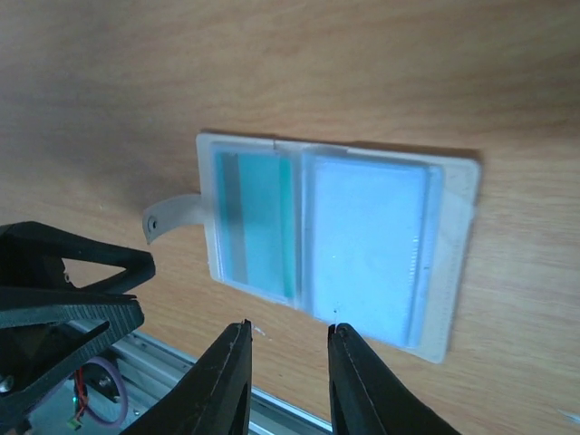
Camera distance of pixel <372, 104>? Answer in a sentence.
Answer: Pixel <372, 104> sits about 161 mm away.
Judging from the image, how far is pixel <465, 182> from pixel <246, 15>? Answer in a sentence.
Answer: It comes to 134 mm.
Depth check: is pixel <199, 188> in front of pixel <246, 15> from the camera's point of view? Reply YES or NO.
Answer: NO
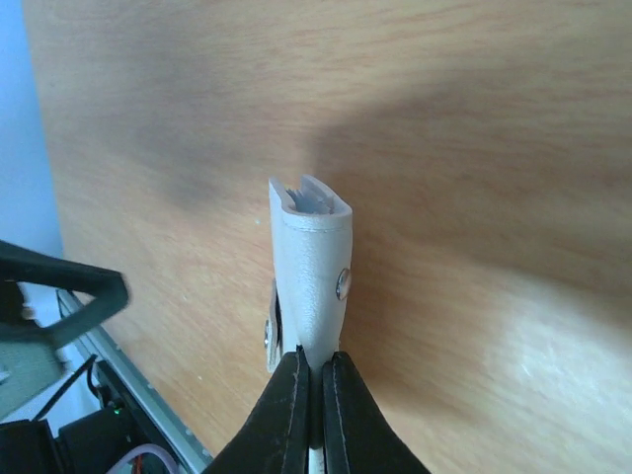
Camera distance of pixel <431, 322>? Answer in a sentence.
Answer: Pixel <431, 322> sits about 131 mm away.
Judging from the image, how far is pixel <463, 20> from pixel <449, 453>? Answer in a sentence.
Answer: It comes to 140 mm.
Depth check: is pixel <449, 453> in front of pixel <231, 150> from the camera's point of view? Reply YES or NO.
Answer: YES
